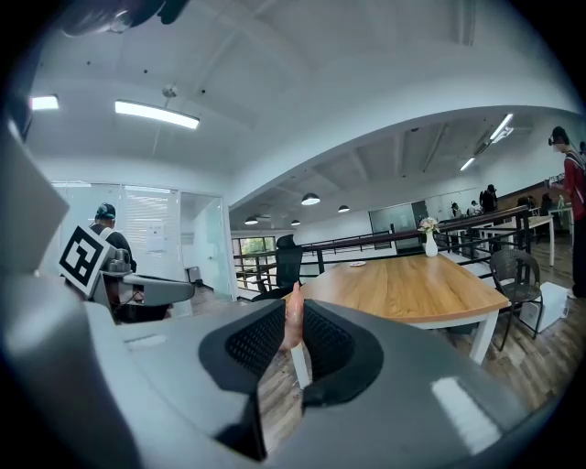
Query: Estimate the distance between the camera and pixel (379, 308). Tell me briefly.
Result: About 0.44 metres from the camera.
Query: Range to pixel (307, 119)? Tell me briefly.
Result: Roughly 1.75 metres.
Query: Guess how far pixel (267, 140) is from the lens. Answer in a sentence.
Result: Its depth is about 2.29 metres.
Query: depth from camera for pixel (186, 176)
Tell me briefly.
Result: Approximately 2.36 metres.
